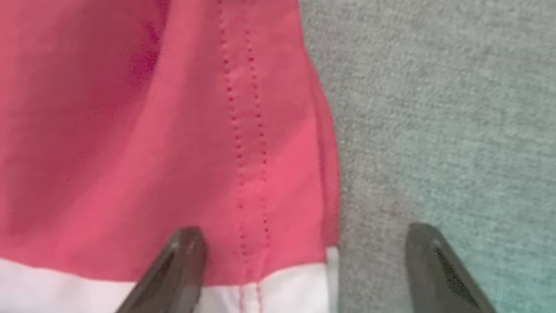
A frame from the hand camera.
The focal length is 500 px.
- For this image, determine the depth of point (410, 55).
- 4.7 in
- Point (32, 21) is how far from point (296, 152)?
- 2.2 in
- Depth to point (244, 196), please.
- 3.9 in
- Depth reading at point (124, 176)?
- 3.9 in
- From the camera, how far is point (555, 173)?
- 4.0 in
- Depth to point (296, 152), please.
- 4.0 in
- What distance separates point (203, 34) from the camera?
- 4.0 in
